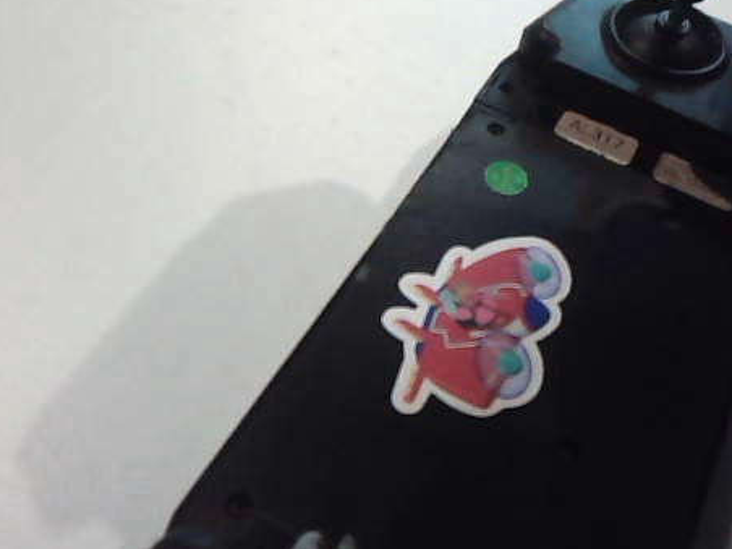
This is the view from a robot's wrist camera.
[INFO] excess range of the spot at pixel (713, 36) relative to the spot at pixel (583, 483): 48mm.
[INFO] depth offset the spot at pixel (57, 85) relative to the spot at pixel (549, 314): 46mm.
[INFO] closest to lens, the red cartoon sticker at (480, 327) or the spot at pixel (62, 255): The red cartoon sticker at (480, 327).
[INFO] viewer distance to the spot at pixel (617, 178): 169mm.
